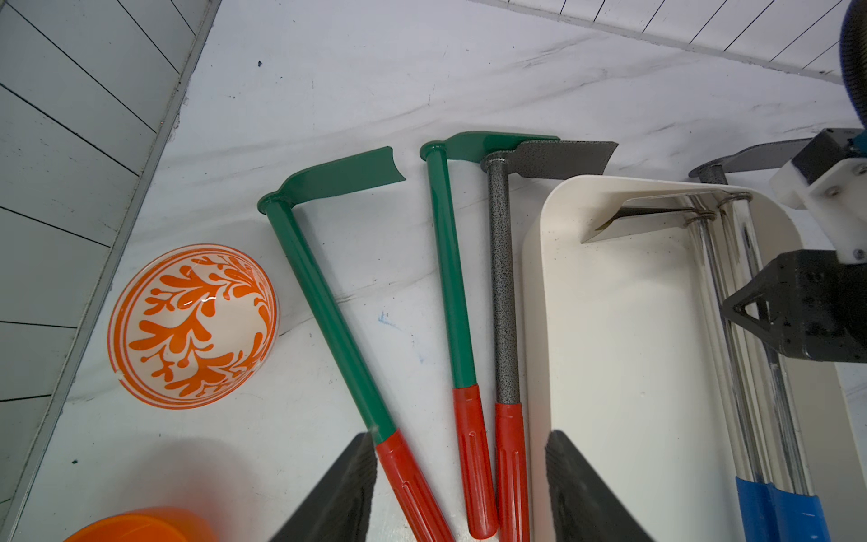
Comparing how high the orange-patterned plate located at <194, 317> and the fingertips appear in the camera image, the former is higher.
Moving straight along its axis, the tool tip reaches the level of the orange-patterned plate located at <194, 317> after 152 mm.
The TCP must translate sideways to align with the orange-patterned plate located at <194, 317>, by 215 mm to the left.
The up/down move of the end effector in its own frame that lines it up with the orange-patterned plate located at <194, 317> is 60 mm down.
